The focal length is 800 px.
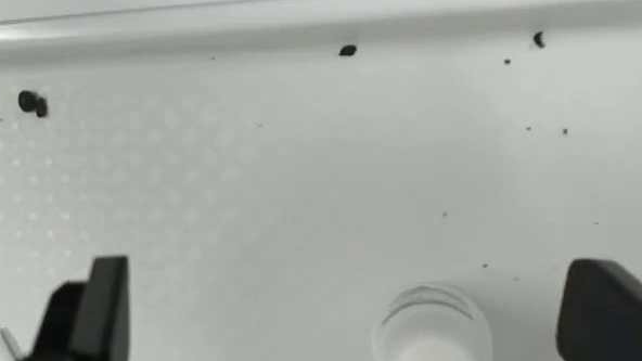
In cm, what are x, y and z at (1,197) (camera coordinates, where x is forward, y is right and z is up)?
(35.0, -14.7, -0.8)

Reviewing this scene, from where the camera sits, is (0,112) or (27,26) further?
(0,112)

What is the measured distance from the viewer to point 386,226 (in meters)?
0.33

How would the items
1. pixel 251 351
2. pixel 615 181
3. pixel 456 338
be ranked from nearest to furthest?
pixel 456 338
pixel 615 181
pixel 251 351

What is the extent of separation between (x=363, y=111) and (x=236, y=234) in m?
0.07

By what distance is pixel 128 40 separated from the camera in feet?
1.07

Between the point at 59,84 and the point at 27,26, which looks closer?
the point at 27,26

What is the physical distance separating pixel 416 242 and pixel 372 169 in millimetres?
34

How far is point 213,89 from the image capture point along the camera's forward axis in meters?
0.34

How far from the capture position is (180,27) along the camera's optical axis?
1.047 feet

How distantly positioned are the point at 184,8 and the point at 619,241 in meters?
0.19

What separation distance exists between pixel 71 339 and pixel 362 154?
8.44 inches

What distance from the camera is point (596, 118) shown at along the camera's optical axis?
314 mm

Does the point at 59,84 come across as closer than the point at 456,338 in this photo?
No

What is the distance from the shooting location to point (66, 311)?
134 millimetres

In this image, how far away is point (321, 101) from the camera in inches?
12.94

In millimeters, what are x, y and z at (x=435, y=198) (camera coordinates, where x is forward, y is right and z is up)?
(323, 44, -7)

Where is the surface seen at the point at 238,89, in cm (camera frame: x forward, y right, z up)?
(33.3, -3.5, 3.8)

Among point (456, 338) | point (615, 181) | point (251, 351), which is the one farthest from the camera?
point (251, 351)

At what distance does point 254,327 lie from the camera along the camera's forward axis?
334mm

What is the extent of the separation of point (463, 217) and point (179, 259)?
4.64 inches

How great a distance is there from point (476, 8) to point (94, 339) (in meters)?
0.22

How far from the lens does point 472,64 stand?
1.049 ft
